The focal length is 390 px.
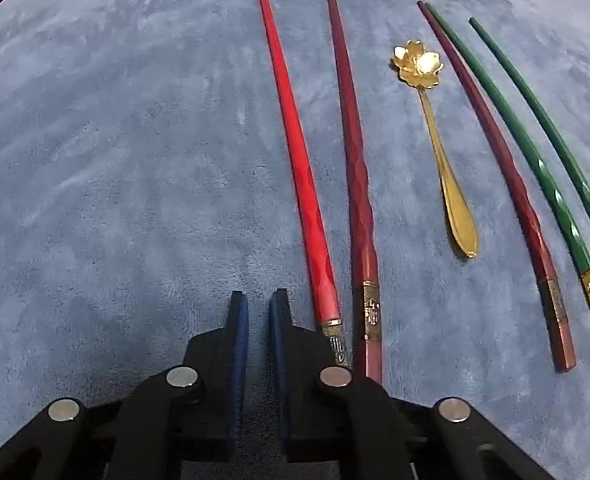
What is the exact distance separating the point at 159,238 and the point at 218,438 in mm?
84

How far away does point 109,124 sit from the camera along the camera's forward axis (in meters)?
0.151

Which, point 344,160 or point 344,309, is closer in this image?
point 344,309

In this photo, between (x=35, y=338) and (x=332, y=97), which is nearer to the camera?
(x=35, y=338)

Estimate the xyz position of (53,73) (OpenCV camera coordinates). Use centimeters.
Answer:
(-12.8, -8.7, 16.3)

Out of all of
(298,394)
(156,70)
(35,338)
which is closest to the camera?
(298,394)

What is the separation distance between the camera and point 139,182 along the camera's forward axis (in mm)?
140

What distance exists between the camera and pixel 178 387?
7.3 centimetres

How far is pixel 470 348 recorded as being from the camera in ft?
0.411

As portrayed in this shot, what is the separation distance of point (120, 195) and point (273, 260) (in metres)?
0.064

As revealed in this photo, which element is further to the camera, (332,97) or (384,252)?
(332,97)

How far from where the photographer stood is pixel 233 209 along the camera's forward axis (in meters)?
0.140

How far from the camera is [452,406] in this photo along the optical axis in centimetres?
7.1

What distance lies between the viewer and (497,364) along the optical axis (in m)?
0.123

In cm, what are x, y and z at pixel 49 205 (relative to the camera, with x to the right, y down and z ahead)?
(-9.7, -1.2, 13.2)

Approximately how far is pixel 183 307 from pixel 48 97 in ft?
0.428

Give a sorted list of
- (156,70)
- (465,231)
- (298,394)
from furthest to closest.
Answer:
(156,70) → (465,231) → (298,394)

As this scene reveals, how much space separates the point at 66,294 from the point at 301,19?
186mm

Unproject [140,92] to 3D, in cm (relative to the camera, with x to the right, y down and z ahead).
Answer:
(-7.2, -6.8, 16.0)

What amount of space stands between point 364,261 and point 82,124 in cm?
13.4

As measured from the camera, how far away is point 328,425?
0.234 feet

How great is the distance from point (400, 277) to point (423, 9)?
0.192 metres

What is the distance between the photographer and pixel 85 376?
4.26 inches
